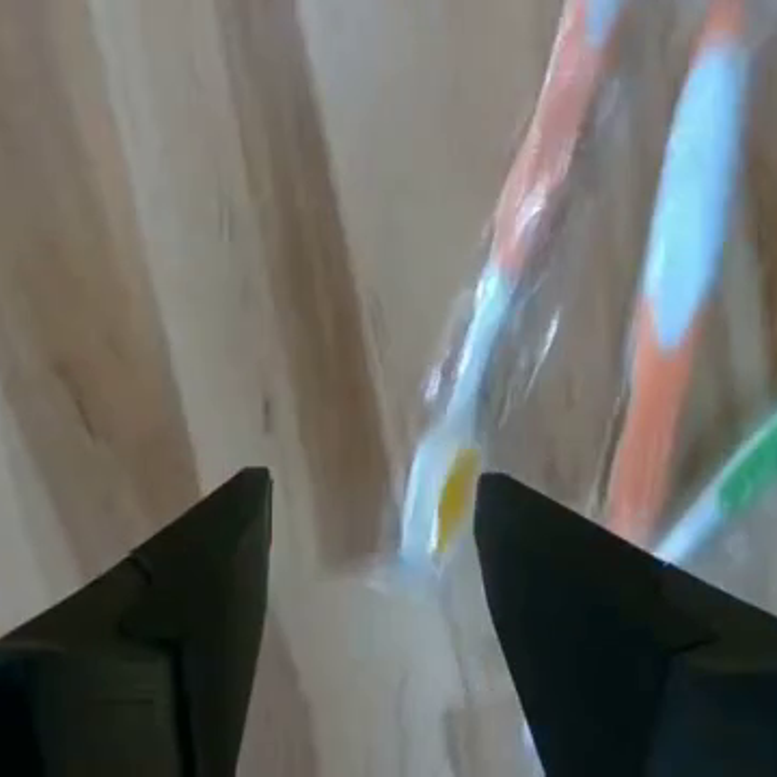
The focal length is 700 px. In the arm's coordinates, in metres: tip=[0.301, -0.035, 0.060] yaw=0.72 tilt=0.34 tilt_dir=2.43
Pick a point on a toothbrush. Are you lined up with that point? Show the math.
Toothbrush: at (693, 206)
Spot straight below the gripper: (368, 473)
Error right in the image ~ 0.071 m
Error up in the image ~ 0.060 m
Image right, in the arm's axes = (cos(yaw), sin(yaw)) = (cos(0.72), sin(0.72)) = (0.752, 0.659)
Image up, in the arm's axes = (-sin(yaw), cos(yaw)) = (-0.659, 0.752)
Move = error right * image right + error up * image up = 0.071 * (0.752, 0.659) + 0.060 * (-0.659, 0.752) = (0.014, 0.092) m
New position = tip + move = (0.301, -0.035) + (0.014, 0.092) = (0.315, 0.057) m
Distance to move = sqrt(0.014**2 + 0.092**2) = 0.093 m
Lined up (within 0.02 m)? 0.093 >= 0.02, so no
